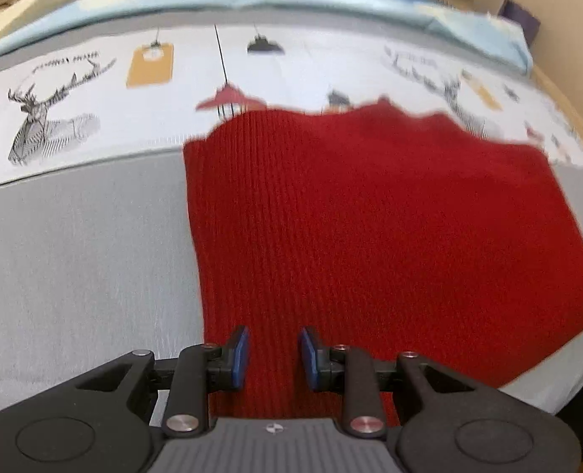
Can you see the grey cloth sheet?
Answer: Yep
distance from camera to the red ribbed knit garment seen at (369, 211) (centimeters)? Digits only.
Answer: 23.4
